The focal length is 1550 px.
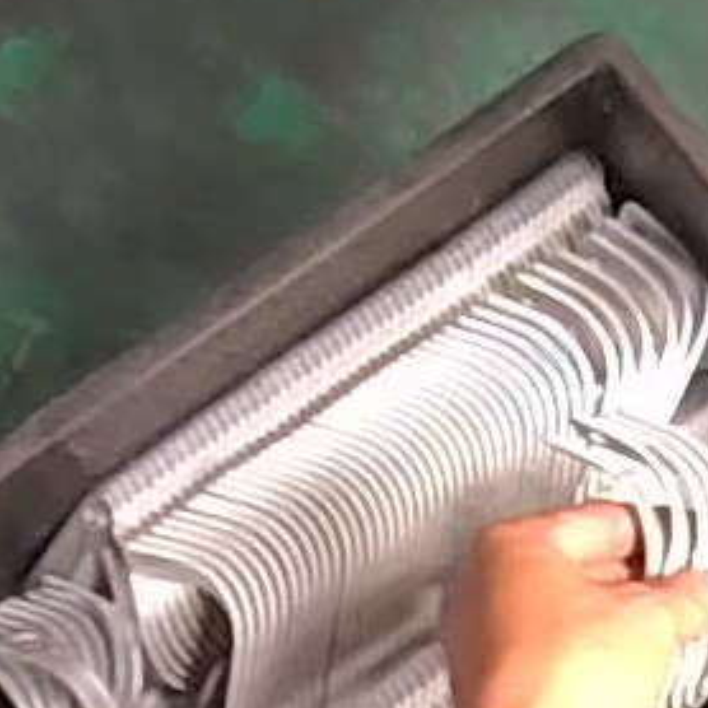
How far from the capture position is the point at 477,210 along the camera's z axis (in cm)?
57.6

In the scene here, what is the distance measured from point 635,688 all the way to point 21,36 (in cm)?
54.2

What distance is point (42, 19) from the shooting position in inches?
32.00

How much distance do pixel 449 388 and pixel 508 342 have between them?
0.028 meters

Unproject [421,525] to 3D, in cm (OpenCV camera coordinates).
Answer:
(2.4, 6.0, 54.1)

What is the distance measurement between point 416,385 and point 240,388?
2.61 inches

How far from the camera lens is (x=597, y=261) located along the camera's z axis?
573 mm

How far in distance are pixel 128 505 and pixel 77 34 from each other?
1.100 feet

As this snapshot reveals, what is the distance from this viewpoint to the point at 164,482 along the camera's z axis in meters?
0.569

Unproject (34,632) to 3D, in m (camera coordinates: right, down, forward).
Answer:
(-0.112, 0.098, 0.547)

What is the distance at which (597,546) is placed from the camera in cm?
45.1

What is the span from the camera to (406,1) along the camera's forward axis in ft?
2.652

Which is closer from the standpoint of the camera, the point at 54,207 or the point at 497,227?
the point at 497,227

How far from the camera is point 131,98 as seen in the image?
80.4 centimetres

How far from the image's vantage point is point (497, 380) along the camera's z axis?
55.7cm

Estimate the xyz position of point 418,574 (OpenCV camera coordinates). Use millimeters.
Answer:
(23, 77, 539)

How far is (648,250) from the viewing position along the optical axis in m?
0.571

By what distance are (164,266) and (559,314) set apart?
278mm

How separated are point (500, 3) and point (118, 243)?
232 mm
